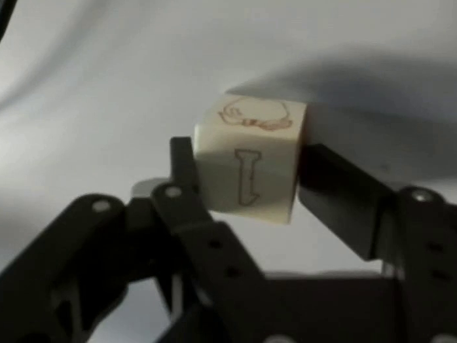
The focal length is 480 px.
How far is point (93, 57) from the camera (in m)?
0.186
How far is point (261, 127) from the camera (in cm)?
14.4
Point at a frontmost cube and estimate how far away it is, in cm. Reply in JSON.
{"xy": [249, 169], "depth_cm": 14.3}
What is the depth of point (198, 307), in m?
0.088
